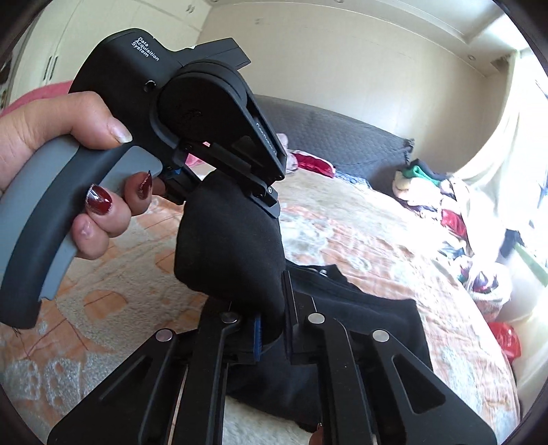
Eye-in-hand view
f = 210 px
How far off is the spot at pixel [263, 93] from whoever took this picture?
Roughly 209.2 cm.
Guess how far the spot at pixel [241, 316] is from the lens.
Roughly 8.2 cm.
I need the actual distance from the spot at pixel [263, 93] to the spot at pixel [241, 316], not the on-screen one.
Roughly 253.9 cm.
